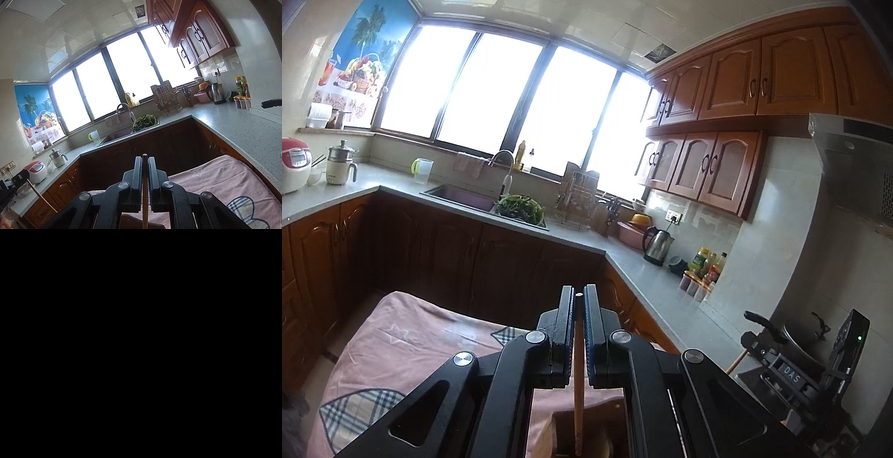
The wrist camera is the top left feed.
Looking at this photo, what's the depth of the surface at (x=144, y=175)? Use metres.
Along the camera's viewing axis, the surface at (x=144, y=175) is 0.106 metres out.
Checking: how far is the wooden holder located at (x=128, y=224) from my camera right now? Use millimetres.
The distance between the lens and the wooden holder located at (x=128, y=224) is 190 millimetres.
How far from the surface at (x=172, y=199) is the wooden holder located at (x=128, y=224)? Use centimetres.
In the real scene, the wooden holder located at (x=128, y=224) and the surface at (x=172, y=199) are separated by 22.8 centimetres, point to point.
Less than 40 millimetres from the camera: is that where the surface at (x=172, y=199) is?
no
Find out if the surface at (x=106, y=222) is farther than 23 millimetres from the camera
yes
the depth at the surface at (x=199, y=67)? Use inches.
Seen from the camera, the surface at (x=199, y=67) lies at a depth of 68.3 inches.
